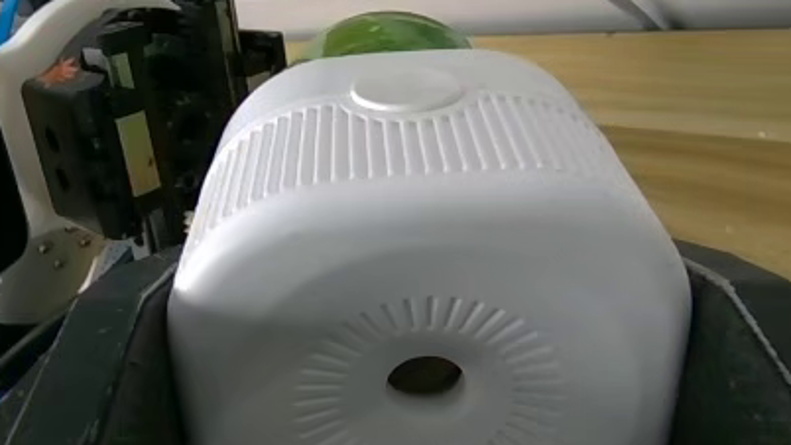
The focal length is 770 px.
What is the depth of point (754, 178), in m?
0.323
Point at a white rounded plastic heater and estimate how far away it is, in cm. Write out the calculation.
Location: (429, 308)
Opposite edges: (180, 271), (679, 366)
Apparent size = sqrt((679 - 180)**2 + (366 - 271)**2) = 508 px
Real size ~ 5.4 cm
Distance = focal length * real size / apparent size = 770 * 5.4 / 508 = 8.2 cm
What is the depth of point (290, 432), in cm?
8.7
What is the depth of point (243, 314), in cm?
7.9
